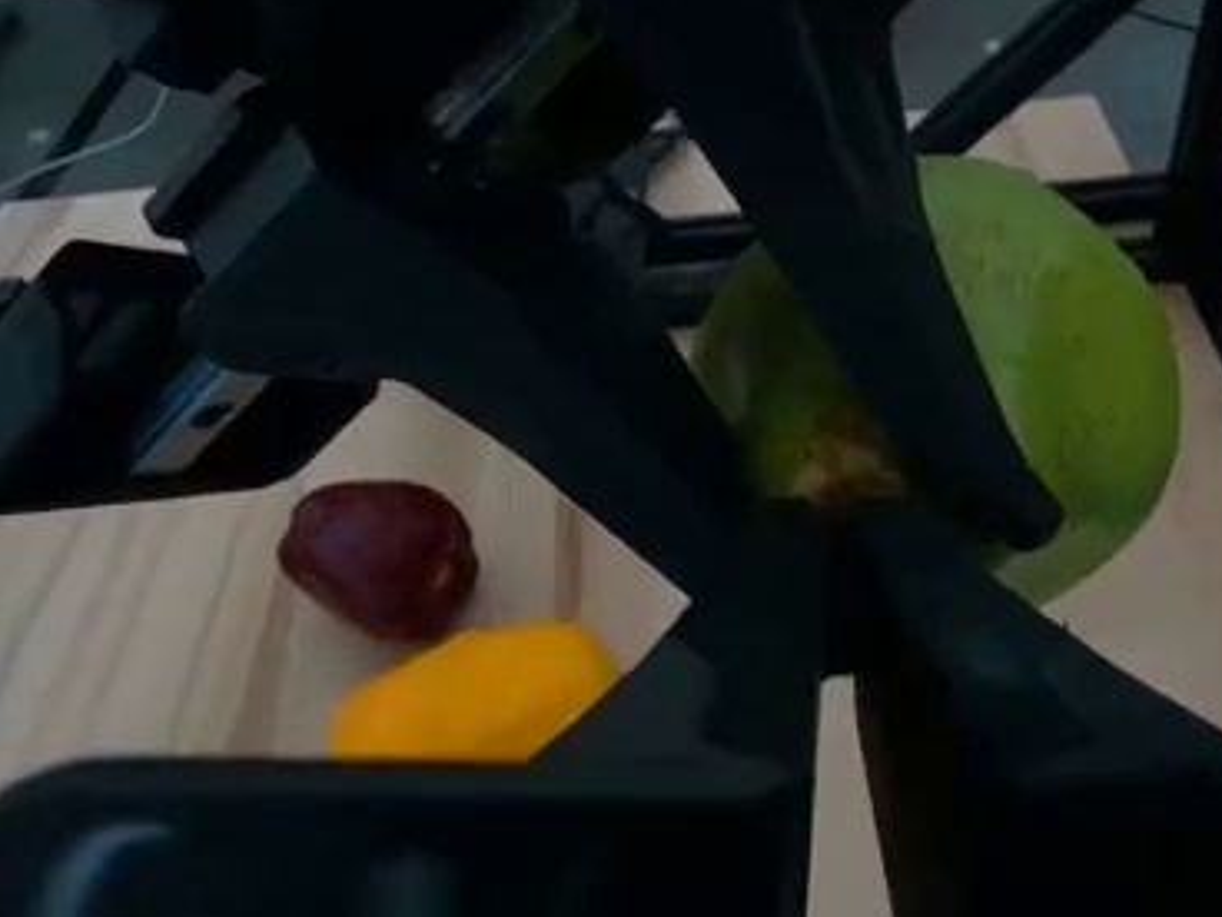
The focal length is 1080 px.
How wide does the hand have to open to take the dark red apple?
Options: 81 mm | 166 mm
81 mm
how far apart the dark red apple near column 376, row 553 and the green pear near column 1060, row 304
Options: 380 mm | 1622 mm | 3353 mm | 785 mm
380 mm
